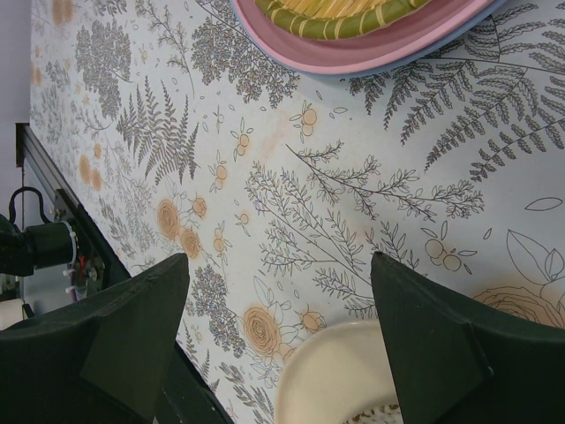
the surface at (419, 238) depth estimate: 18 centimetres.
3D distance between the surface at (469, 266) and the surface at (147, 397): 15 centimetres.
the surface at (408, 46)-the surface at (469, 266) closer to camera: The surface at (408, 46).
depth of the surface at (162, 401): 39 centimetres.
